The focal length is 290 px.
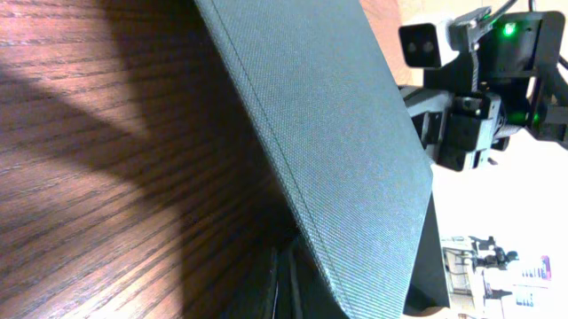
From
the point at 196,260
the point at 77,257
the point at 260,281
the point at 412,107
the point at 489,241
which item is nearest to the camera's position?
the point at 260,281

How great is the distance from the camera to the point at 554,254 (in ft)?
6.150

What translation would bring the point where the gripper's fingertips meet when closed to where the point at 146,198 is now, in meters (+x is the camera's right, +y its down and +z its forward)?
(-0.055, -0.018, 0.021)

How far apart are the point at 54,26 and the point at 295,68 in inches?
3.35

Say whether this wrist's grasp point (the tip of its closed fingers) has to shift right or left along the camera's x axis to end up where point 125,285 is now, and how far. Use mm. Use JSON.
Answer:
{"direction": "left", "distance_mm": 58}

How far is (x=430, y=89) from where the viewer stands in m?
0.248

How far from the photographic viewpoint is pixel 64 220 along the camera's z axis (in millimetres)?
92

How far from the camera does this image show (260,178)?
17.9cm

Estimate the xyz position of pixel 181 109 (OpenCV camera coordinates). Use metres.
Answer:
(-0.050, -0.024, 0.136)

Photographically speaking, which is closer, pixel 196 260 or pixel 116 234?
pixel 116 234

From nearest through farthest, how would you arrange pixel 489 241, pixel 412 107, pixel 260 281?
pixel 260 281, pixel 412 107, pixel 489 241

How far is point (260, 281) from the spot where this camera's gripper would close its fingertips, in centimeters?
2.6

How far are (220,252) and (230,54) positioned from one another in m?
0.097

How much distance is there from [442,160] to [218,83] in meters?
0.208

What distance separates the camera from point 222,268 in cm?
14.5

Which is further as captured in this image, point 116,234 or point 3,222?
point 116,234

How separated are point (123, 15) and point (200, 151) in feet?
0.215

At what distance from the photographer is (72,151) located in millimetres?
96

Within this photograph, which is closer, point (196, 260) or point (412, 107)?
point (196, 260)

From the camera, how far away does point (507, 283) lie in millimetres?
2061

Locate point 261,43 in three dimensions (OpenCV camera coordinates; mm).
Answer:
(-9, -43, 107)

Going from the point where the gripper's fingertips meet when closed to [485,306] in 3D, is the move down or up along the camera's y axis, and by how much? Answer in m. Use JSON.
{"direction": "down", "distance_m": 1.093}

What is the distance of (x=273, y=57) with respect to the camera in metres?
0.109

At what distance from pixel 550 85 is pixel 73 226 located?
37.1cm

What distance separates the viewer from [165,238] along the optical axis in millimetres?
121

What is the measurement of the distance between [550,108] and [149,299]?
345mm

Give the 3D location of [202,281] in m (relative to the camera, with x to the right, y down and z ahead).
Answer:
(-0.039, 0.057, 0.134)
